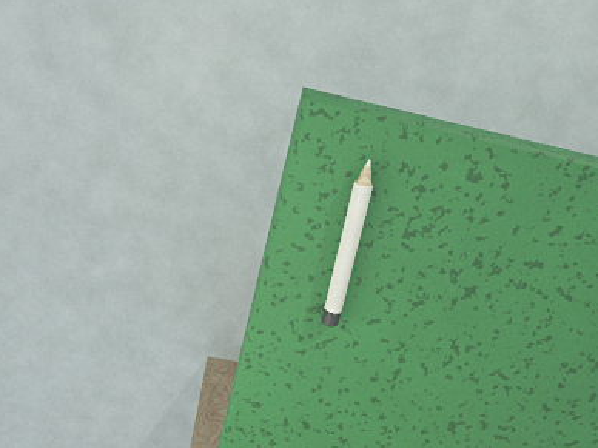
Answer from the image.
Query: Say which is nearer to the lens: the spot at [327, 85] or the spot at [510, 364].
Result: spot at [510, 364]
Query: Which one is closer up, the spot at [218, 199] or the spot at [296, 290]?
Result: spot at [296, 290]
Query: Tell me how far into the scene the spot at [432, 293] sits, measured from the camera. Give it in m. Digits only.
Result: 0.350
